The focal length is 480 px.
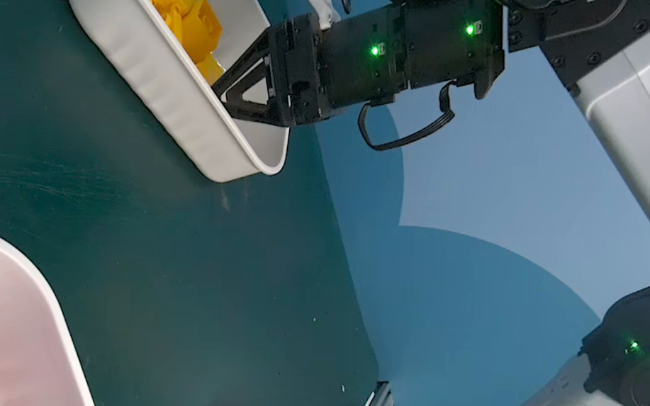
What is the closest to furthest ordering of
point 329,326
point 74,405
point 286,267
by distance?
point 74,405 → point 286,267 → point 329,326

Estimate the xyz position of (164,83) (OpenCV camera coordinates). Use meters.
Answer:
(-0.123, -0.086, 0.372)

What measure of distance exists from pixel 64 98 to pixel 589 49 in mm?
328

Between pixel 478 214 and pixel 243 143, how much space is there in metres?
0.483

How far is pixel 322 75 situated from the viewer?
39.3 centimetres

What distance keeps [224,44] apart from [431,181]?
0.404m

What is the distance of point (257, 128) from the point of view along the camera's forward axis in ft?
1.631

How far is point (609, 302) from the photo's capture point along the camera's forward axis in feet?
2.529

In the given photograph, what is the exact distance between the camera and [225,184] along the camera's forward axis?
49.0 cm

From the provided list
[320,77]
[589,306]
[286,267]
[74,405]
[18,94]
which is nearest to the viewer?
[74,405]

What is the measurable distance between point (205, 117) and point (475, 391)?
646 millimetres

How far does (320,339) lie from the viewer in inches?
24.67

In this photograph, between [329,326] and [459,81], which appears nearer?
[459,81]

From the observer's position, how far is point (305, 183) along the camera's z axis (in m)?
0.691

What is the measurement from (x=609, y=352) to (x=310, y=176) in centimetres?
40.4

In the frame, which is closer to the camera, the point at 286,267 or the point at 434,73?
the point at 434,73

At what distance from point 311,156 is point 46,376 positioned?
0.574 metres

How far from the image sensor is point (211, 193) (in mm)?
461

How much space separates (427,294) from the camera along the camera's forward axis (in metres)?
0.822

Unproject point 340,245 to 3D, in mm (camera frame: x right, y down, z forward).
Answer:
(20, 65, 773)

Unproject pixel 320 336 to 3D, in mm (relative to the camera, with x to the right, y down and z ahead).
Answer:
(-6, 164, 628)

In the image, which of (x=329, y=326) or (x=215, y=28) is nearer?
(x=215, y=28)

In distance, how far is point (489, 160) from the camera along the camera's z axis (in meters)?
0.785
